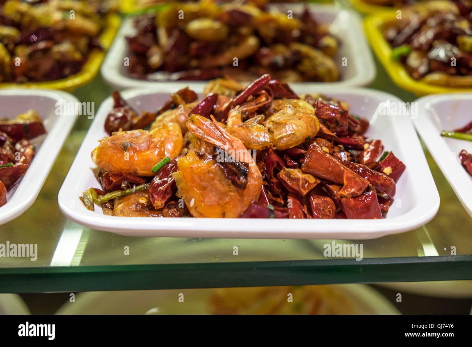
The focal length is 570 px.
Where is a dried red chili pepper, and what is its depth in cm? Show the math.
Location: (333, 171)
Opposite edges: (306, 154), (363, 191)
Apparent size = sqrt((363 - 306)**2 + (191 - 154)**2) = 68 px
Actual size ~ 3.9 cm
Distance from the camera = focal length * actual size / apparent size = 570 * 3.9 / 68 = 32.7 cm
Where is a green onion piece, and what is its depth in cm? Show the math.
Location: (108, 196)
Opposite edges: (82, 200), (149, 186)
Apparent size = sqrt((149 - 82)**2 + (200 - 186)**2) = 68 px
Actual size ~ 4.0 cm
Distance from the camera = focal length * actual size / apparent size = 570 * 4.0 / 68 = 33.5 cm
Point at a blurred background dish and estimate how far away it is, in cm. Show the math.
Location: (235, 301)
Opposite edges: (56, 312), (386, 301)
Apparent size = sqrt((386 - 56)**2 + (312 - 301)**2) = 330 px
Actual size ~ 22.1 cm
Distance from the camera = focal length * actual size / apparent size = 570 * 22.1 / 330 = 38.2 cm
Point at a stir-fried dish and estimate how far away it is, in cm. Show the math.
Location: (241, 157)
Opposite edges: (92, 155), (404, 166)
Apparent size = sqrt((404 - 92)**2 + (166 - 155)**2) = 312 px
Actual size ~ 18.3 cm
Distance from the camera = focal length * actual size / apparent size = 570 * 18.3 / 312 = 33.4 cm
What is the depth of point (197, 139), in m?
0.326
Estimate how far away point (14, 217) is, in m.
0.323
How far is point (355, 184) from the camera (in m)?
0.324
